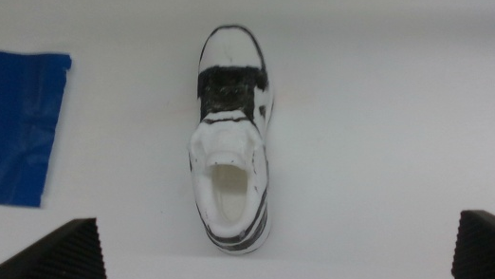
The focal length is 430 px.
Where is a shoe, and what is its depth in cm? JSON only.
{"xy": [232, 139], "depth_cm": 25.8}
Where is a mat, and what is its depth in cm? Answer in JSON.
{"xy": [7, 124], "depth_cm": 35.2}
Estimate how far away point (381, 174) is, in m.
0.316
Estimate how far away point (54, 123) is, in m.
0.349
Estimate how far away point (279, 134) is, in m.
0.330
